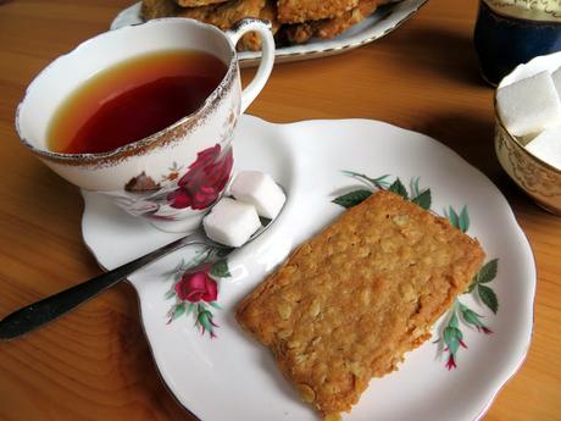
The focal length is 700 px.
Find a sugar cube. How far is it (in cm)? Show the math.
Location: (231, 222)
Edges: (203, 226), (259, 220)
Size in pixels = √((259 - 203)² + (226 - 220)²) = 56 px
Physical size ≈ 2.3 cm
Depth = focal length · physical size / size in pixels = 700 · 2.3 / 56 = 28.7 cm
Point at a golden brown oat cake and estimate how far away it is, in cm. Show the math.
Location: (359, 297)
Edges: (278, 363), (449, 223)
Size in pixels = √((449 - 278)² + (363 - 223)²) = 221 px
Physical size ≈ 8.3 cm
Depth = focal length · physical size / size in pixels = 700 · 8.3 / 221 = 26.3 cm
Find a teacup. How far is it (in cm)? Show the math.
Location: (167, 153)
Edges: (35, 153), (262, 87)
Size in pixels = √((262 - 35)² + (153 - 87)²) = 236 px
Physical size ≈ 9.5 cm
Depth = focal length · physical size / size in pixels = 700 · 9.5 / 236 = 28.2 cm
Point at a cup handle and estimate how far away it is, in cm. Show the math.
Location: (265, 55)
Edges: (250, 104), (255, 18)
Size in pixels = √((255 - 250)² + (104 - 18)²) = 86 px
Physical size ≈ 3.7 cm
Depth = focal length · physical size / size in pixels = 700 · 3.7 / 86 = 30.1 cm
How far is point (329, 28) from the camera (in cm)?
37.7
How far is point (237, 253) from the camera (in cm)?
29.0
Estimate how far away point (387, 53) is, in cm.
38.8
